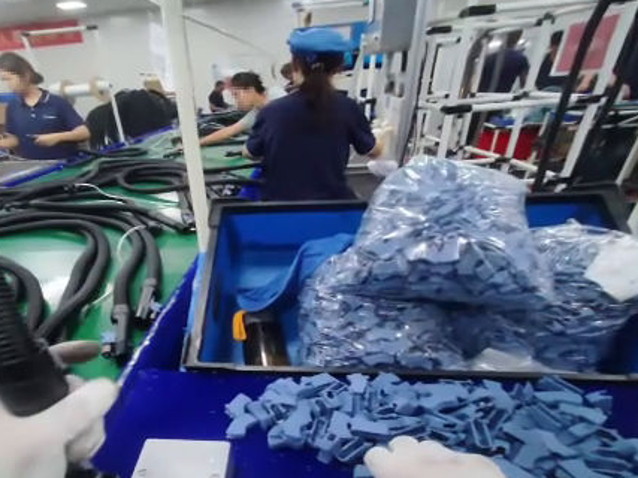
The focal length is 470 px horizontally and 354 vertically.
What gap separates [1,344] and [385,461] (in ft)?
1.064

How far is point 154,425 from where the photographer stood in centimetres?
47.4

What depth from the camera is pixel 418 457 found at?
14.24 inches

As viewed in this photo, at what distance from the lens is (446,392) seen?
537 mm

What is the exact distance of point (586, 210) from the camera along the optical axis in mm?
920

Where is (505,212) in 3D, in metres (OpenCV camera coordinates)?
(0.227, -0.033, 0.687)

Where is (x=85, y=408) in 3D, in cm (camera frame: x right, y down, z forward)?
(-13.6, 12.8, 23.6)

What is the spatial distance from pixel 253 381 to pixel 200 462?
0.209m

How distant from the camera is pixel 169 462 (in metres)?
0.374

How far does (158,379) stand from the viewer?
578mm

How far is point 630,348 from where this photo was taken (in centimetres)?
74.0

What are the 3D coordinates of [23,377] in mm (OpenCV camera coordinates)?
(-165, 99, 224)

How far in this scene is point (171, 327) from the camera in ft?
2.557

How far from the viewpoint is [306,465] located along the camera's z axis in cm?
43.7
